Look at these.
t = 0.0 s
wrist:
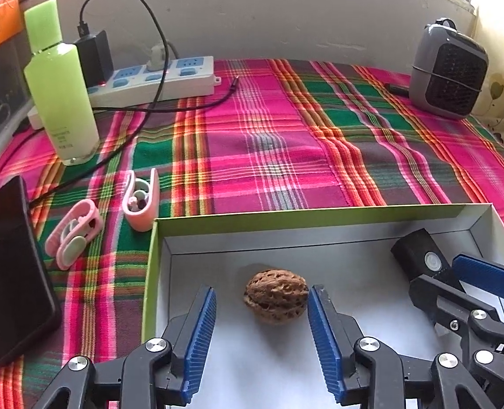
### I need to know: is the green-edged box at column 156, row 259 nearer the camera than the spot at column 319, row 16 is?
Yes.

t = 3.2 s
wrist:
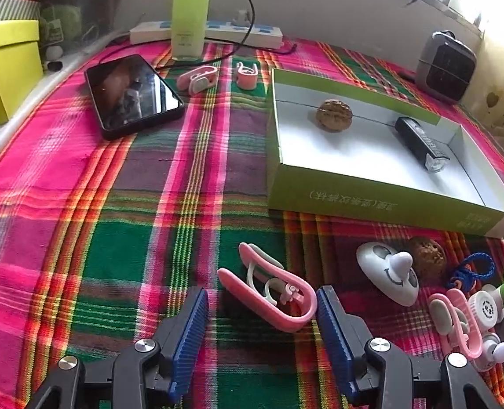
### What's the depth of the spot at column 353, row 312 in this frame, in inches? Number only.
5.0

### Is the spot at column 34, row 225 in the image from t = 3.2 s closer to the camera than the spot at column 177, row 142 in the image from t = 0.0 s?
Yes.

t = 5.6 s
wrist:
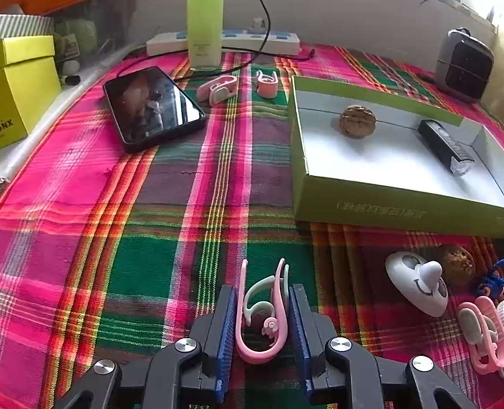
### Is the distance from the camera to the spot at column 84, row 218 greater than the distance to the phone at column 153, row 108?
No.

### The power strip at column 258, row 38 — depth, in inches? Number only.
14.8

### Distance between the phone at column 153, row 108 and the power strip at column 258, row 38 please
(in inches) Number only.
9.9

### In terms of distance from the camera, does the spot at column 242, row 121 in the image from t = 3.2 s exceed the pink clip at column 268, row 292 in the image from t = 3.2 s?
Yes.

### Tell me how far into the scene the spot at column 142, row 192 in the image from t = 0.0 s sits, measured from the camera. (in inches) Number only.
6.8

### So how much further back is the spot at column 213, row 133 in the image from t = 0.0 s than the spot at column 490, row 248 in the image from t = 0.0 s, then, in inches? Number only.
3.3

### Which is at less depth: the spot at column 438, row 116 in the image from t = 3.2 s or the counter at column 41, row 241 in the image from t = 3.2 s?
counter at column 41, row 241 in the image from t = 3.2 s

